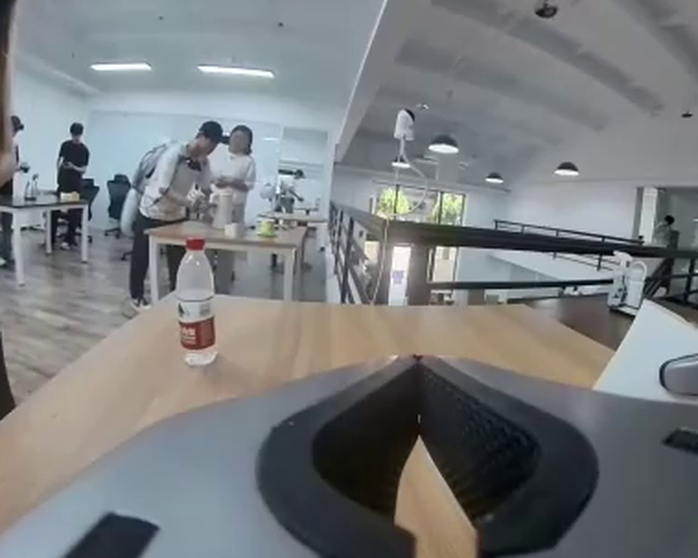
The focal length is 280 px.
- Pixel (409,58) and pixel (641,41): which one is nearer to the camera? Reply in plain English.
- Pixel (641,41) is the nearer one.
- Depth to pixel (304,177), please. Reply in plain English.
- Looks like 16.1 feet.
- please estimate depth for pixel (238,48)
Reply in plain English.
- Around 12.2 feet.
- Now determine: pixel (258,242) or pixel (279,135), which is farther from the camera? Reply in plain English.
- The more distant is pixel (279,135).
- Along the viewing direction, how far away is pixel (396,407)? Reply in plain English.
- Estimated at 0.3 feet.
